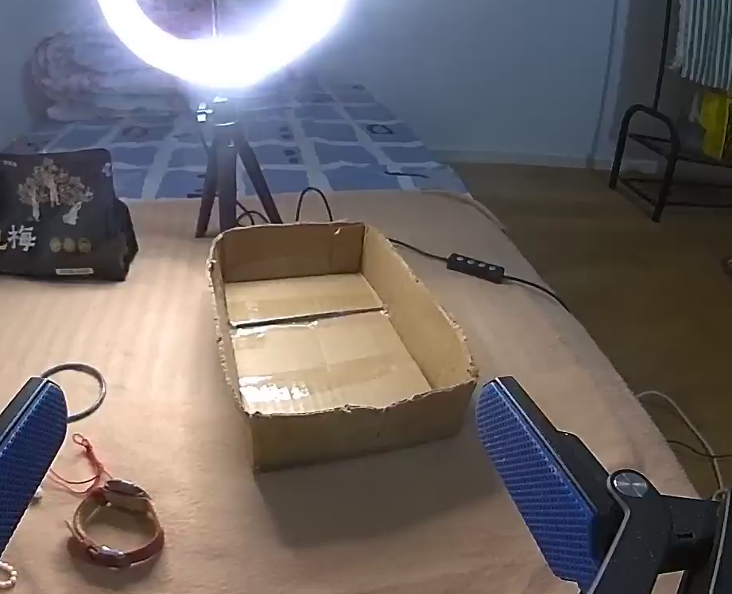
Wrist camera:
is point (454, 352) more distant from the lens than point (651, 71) No.
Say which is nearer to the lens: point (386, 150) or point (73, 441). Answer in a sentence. For point (386, 150) versus point (73, 441), closer to the camera is point (73, 441).
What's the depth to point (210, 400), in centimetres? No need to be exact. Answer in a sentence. Point (210, 400) lies at roughly 37 cm from the camera.
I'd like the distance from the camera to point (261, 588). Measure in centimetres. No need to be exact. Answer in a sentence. The z-distance from the camera to point (261, 588) is 25 cm.
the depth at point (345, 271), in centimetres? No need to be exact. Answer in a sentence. In this image, the depth of point (345, 271) is roughly 55 cm.
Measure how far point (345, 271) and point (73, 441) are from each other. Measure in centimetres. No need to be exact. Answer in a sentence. Measured in 3D, the distance from point (345, 271) to point (73, 441) is 34 cm.
